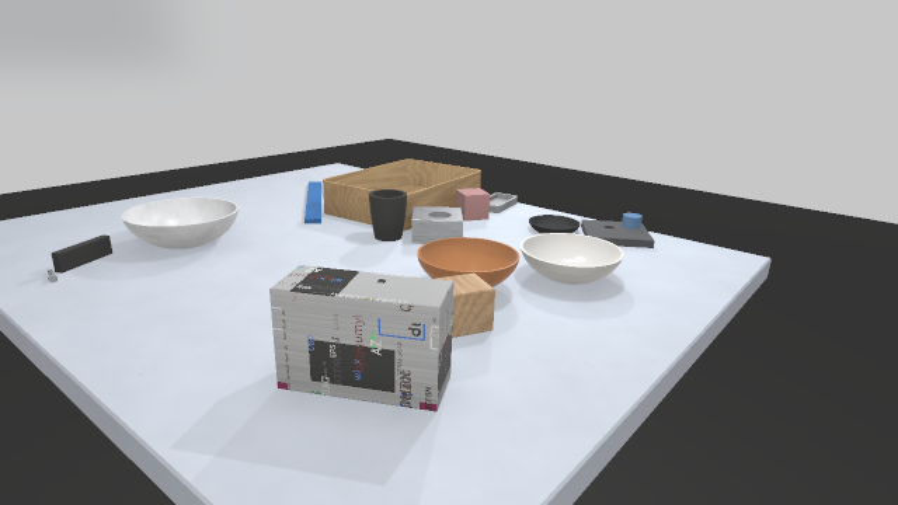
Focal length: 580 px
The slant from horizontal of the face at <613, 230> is 2 degrees.
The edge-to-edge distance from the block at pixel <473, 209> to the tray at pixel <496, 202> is 1.1 centimeters.
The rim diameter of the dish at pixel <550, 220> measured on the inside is 7.0 centimeters.
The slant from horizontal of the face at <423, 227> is 88 degrees.
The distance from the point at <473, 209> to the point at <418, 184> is 21.8 centimeters.
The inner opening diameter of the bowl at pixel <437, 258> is 10.8 centimeters.
